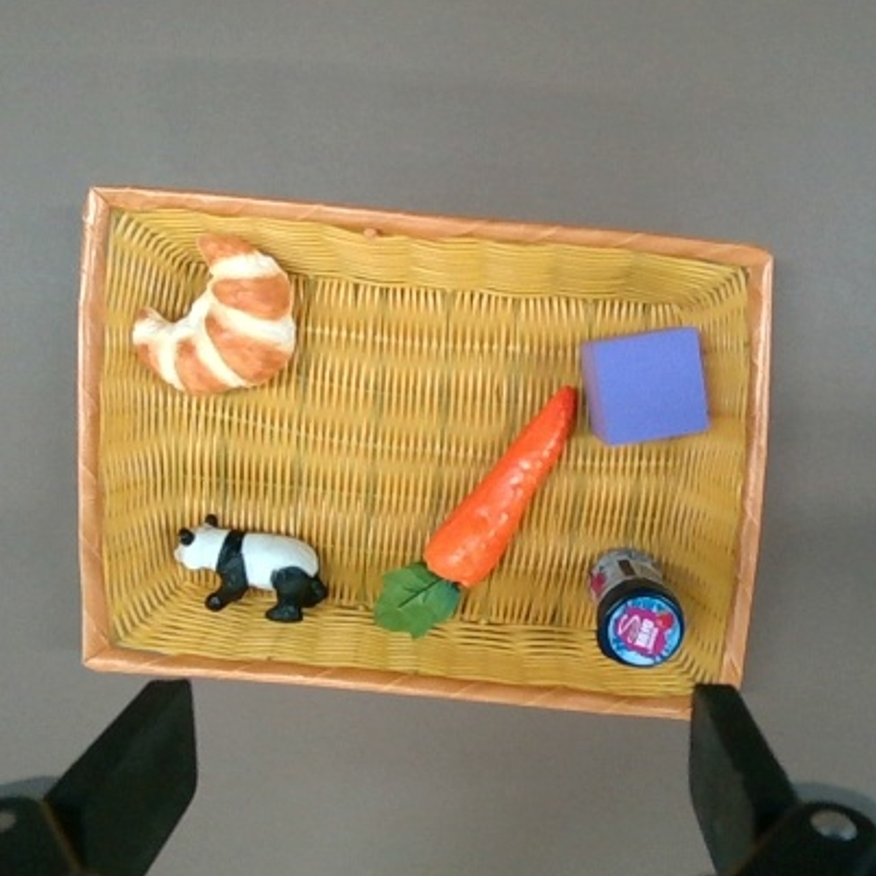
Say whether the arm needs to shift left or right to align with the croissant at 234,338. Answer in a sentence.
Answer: With respect to the fingers, the croissant at 234,338 is located on the left.
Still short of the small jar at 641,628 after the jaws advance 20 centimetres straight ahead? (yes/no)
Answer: yes
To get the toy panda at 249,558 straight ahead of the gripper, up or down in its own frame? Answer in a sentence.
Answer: To aim directly at the toy panda at 249,558, the end effector must shift, in its own frame, down.
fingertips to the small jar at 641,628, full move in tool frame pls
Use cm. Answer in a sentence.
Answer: In gripper coordinates, the offset from the fingertips to the small jar at 641,628 is 9.2 centimetres right, 8.5 centimetres down and 30.4 centimetres forward.
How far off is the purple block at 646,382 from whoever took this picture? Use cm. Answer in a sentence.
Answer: The purple block at 646,382 lies at roughly 48.2 centimetres from the camera.
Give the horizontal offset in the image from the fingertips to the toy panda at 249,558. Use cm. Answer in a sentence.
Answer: Compared with the fingertips, the toy panda at 249,558 sits off to the side by 14.3 centimetres left.
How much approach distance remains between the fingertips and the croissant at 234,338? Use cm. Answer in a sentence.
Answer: The fingertips would draw level with the croissant at 234,338 after a forward move of 33.7 centimetres.
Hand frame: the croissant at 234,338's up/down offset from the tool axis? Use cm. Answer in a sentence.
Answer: Viewed through the wrist-mounted camera, the croissant at 234,338 is displaced vertically from the gripper's boresight by 7.7 centimetres up.
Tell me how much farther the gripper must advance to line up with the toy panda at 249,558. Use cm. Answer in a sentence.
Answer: Along the gripper's pointing direction, the toy panda at 249,558 lies ahead of the fingertips by 35.6 centimetres.
